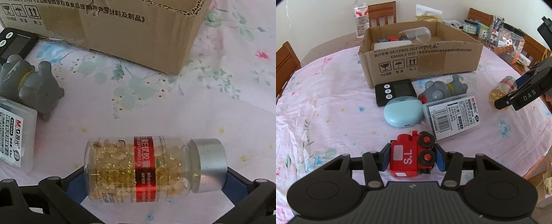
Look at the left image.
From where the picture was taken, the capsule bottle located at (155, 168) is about 0.113 meters away.
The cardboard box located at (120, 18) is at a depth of 0.155 meters.
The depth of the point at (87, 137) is 0.175 meters.
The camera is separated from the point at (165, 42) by 0.159 meters.
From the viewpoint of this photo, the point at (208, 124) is 0.181 meters away.
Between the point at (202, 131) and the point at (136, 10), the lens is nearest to the point at (136, 10).
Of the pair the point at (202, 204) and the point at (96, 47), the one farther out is the point at (96, 47).
